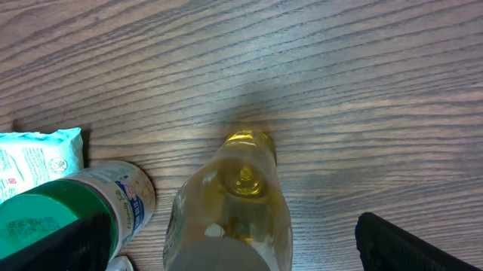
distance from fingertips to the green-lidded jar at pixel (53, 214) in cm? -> 10.9 centimeters
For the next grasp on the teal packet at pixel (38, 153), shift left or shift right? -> left
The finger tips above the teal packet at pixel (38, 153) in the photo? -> no
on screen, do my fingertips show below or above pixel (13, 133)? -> below
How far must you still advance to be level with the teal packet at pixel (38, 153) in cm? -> 9.4 centimeters
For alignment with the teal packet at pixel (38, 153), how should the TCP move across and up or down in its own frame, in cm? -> 15.9 centimeters left, then 2.2 centimeters down
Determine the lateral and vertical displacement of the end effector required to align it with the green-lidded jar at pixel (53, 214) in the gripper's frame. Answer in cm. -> 10.2 centimeters left, then 2.4 centimeters down
